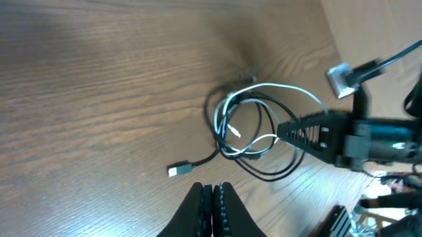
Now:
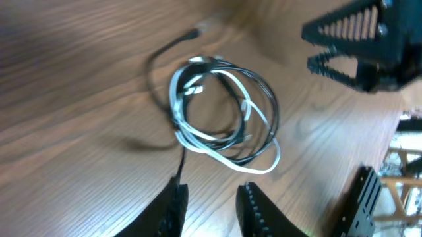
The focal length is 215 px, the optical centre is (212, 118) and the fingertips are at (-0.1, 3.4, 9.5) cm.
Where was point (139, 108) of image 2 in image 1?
[195, 117]
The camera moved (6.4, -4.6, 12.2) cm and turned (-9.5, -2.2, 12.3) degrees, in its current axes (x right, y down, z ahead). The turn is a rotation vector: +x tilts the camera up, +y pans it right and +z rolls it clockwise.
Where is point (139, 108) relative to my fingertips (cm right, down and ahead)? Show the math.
Match in image 1: (195, 117)
Lens distortion: small
Corrected for the turn = (195, 117) rotated by (9.5, 2.2, -12.3) degrees = (199, 84)
Shift in x = 199 - 139 = 60 px
Pixels from centre = 199 - 212 = -13 px
Depth = (focal length × move right - pixels from centre × move ahead) / shift = (215 × 6.4 - (-13) × 12.2) / 60 = (1376 - (-158.6)) / 60 = 1534.6 / 60 = 25.6 cm
Right of the camera = (x - centre x) × depth / focal length = (139 - 212) × 25.6 / 215 = -8.7 cm
Down from the camera = (y - centre y) × depth / focal length = (108 - 118) × 25.6 / 215 = -1.2 cm
Offset = (right, down, depth) - fingertips = (-8.7, -1.2, 25.6) - (-0.1, 3.4, 9.5) = (-8.6, -4.6, 16.1) cm
Between the fingers? no
